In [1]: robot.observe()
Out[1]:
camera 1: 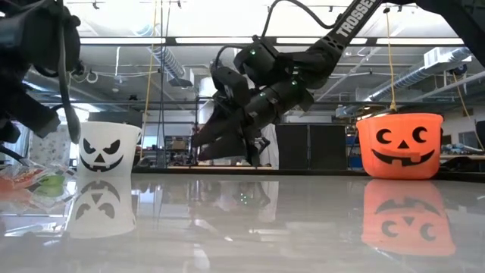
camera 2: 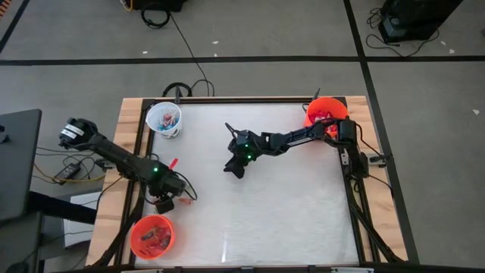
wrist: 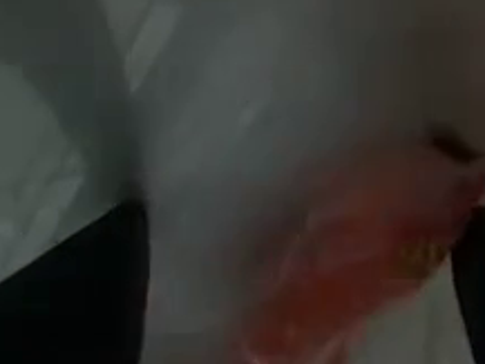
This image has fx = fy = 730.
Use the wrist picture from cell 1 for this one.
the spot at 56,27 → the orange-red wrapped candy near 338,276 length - 5.8cm
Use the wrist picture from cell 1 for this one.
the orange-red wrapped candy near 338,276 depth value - 11.4cm
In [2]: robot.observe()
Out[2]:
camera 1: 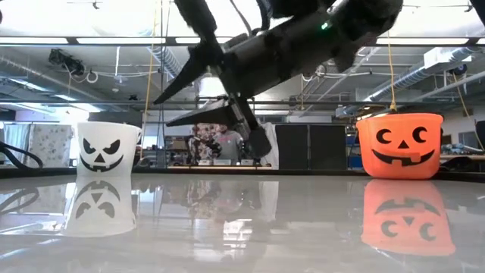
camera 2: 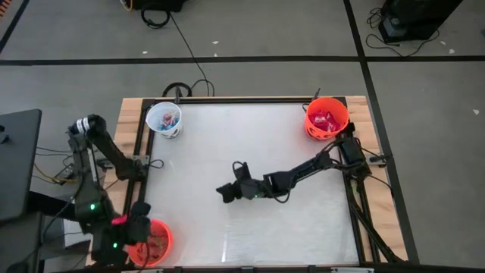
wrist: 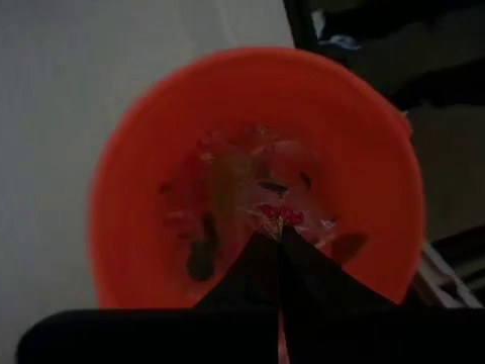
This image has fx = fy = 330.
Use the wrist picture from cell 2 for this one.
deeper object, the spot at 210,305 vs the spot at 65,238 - The spot at 65,238
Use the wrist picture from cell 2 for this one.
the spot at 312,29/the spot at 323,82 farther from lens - The spot at 312,29
